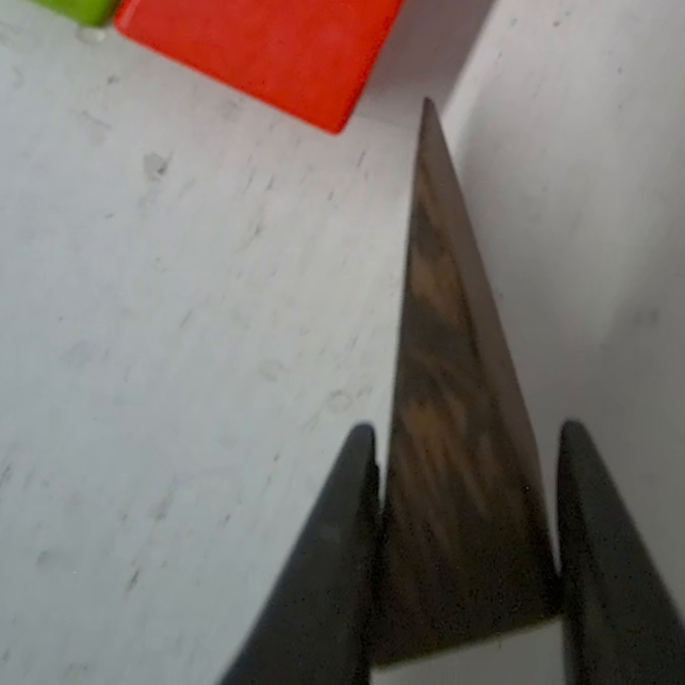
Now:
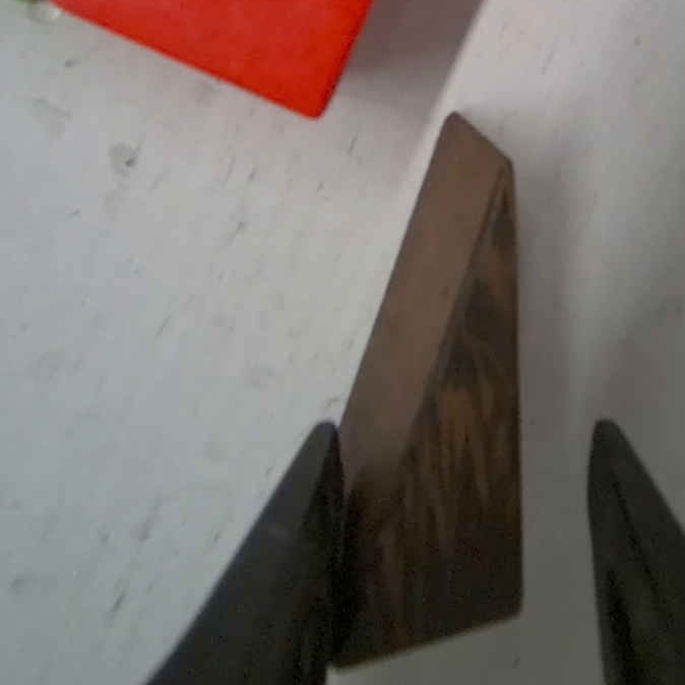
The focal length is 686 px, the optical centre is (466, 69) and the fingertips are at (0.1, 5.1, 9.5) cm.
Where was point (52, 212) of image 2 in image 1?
[90, 214]
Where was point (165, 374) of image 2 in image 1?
[185, 365]
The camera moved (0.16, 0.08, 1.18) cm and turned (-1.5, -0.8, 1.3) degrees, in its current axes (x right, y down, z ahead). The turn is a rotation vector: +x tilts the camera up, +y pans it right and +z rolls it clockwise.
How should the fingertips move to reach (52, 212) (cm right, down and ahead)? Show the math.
Same point in image 1: (90, 214)
Lens distortion: small
With the camera's turn undone = (90, 214) rotated by (1.5, 0.8, -1.3) degrees = (107, 203)
Shift in x = 107 - 52 = 55 px
Pixels from centre = 107 - 466 = -359 px
Depth = (focal length * move right - pixels from centre * move ahead) / shift = (686 * 0.16 - (-359) * 1.18) / 55 = (109.76 - (-423.62)) / 55 = 533.38 / 55 = 9.7 cm
Right of the camera = (x - centre x) * depth / focal length = (52 - 466) * 9.7 / 686 = -5.9 cm
Down from the camera = (y - centre y) * depth / focal length = (212 - 69) * 9.7 / 686 = 2.0 cm
Offset = (right, down, depth) - fingertips = (-5.9, 2.0, 9.7) - (0.1, 5.1, 9.5) = (-6.0, -3.1, 0.2) cm
Is that point where the fingertips would close? no
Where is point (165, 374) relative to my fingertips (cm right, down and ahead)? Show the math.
Same point in image 1: (185, 365)
Lens distortion: small
With the camera's turn undone = (185, 365) rotated by (1.5, 0.8, -1.3) degrees = (206, 348)
Shift in x = 206 - 165 = 41 px
Pixels from centre = 206 - 466 = -260 px
Depth = (focal length * move right - pixels from centre * move ahead) / shift = (686 * 0.16 - (-260) * 1.18) / 41 = (109.76 - (-306.8)) / 41 = 416.56 / 41 = 10.2 cm
Right of the camera ≈ -4.5 cm
Down from the camera ≈ 4.2 cm
Offset = (right, down, depth) - fingertips = (-4.5, 4.2, 10.2) - (0.1, 5.1, 9.5) = (-4.6, -0.9, 0.7) cm
Is that point where the fingertips would close? maybe
